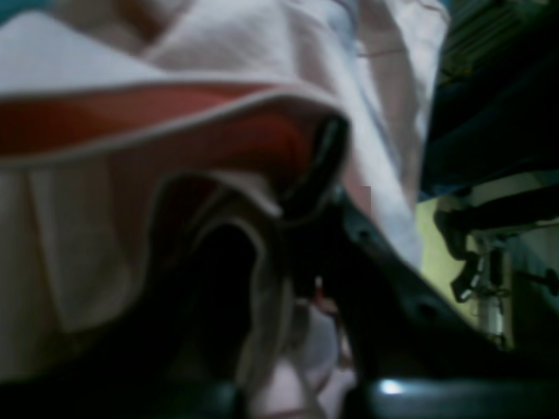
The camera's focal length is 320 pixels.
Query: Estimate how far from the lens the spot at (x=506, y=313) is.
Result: Approximately 1.64 m
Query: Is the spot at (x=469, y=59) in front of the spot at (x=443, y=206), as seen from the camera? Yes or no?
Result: Yes
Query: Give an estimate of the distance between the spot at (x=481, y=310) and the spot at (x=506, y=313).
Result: Approximately 0.15 m
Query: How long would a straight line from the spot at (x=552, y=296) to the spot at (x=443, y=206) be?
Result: Approximately 1.15 m
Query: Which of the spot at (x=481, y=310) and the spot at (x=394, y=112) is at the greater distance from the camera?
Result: The spot at (x=481, y=310)
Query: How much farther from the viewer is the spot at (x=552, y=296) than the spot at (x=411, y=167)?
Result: Approximately 1.72 m
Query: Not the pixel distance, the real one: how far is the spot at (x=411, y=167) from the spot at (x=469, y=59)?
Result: Approximately 0.59 m
